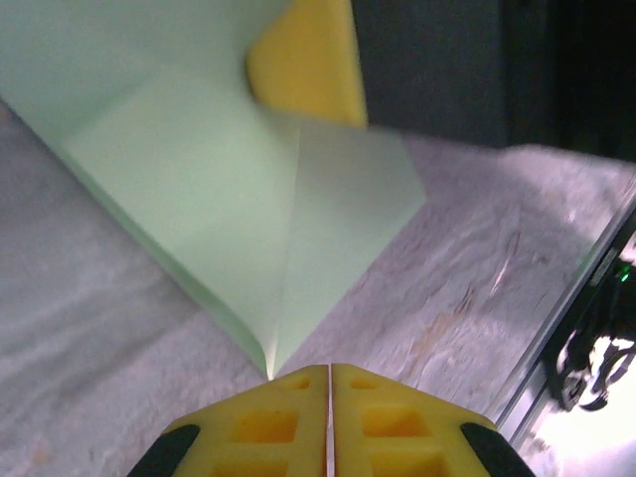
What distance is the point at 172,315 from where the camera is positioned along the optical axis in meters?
0.111

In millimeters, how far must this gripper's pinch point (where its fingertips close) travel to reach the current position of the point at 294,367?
50

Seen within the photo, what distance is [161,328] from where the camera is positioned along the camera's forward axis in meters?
0.109

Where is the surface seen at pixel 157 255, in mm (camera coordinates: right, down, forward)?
(-45, 5, 106)

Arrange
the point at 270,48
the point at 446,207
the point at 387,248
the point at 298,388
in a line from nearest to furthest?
the point at 298,388, the point at 270,48, the point at 387,248, the point at 446,207

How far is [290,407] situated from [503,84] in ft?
0.259

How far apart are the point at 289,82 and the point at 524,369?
24.8 cm

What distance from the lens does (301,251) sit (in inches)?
5.27

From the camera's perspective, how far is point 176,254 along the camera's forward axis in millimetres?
109

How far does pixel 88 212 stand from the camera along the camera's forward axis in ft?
0.310

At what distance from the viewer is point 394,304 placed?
0.167 metres

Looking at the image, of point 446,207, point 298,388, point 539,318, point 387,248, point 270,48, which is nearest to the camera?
point 298,388

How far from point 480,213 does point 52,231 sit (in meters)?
0.180

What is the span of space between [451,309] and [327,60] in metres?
0.145

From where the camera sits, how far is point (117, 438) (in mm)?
106

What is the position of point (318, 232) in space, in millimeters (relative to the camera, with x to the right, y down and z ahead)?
(-2, -2, 137)

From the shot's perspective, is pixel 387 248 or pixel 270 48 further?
pixel 387 248

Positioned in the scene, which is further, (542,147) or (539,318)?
(539,318)

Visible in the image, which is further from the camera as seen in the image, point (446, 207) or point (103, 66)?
point (446, 207)

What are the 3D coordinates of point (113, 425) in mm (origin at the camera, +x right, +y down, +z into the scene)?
(-57, 51, 105)

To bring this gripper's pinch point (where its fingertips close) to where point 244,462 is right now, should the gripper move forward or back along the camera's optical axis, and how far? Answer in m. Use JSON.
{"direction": "back", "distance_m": 0.035}

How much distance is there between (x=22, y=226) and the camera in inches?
3.42

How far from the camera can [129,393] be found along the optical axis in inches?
4.20

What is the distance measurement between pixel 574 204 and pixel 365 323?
0.657ft

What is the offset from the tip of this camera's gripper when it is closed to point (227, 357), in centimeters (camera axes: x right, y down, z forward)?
(-3.2, 0.2, 3.0)

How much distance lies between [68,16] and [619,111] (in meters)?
0.120

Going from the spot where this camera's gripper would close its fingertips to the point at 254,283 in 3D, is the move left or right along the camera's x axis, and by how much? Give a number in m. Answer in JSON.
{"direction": "left", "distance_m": 0.023}
